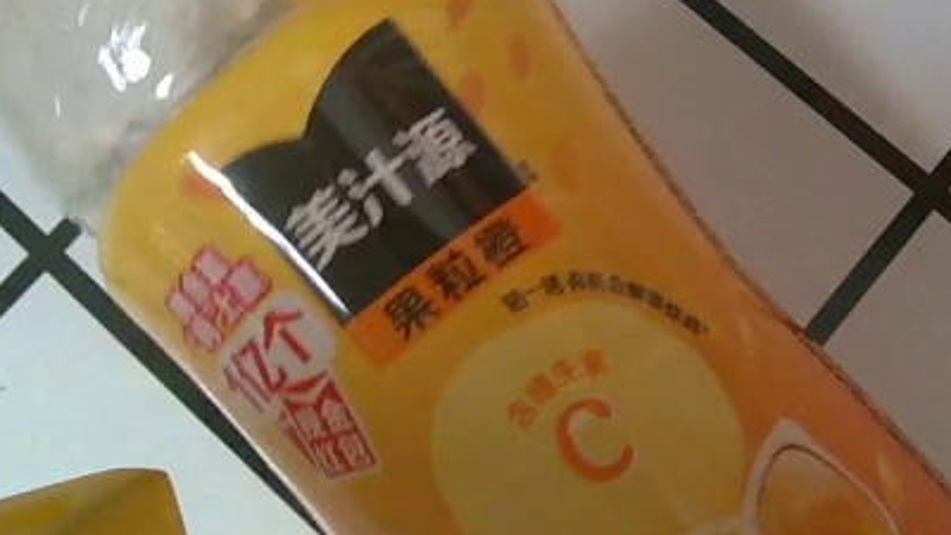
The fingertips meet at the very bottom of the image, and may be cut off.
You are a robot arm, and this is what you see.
what's the side-to-side gap from the fingers to the orange-labelled bottle at pixel column 438, row 305
=> 0.015 m to the left
up/down in my cam frame to face the orange-labelled bottle at pixel column 438, row 305
=> up
